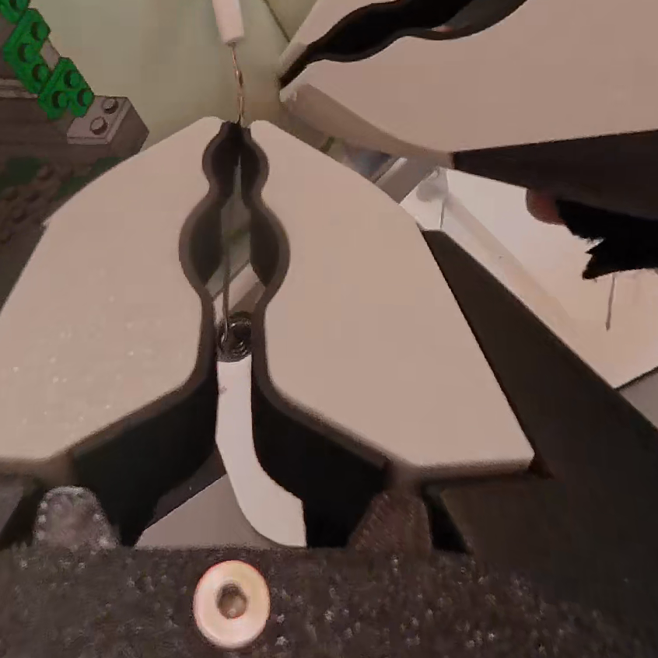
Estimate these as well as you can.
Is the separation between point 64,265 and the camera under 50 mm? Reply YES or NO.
NO
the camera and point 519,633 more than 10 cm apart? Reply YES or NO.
NO
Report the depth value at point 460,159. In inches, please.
4.4 in
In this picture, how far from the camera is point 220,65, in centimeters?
13.3 cm
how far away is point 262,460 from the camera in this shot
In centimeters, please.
8.3 cm
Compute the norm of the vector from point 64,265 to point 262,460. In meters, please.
0.037 m
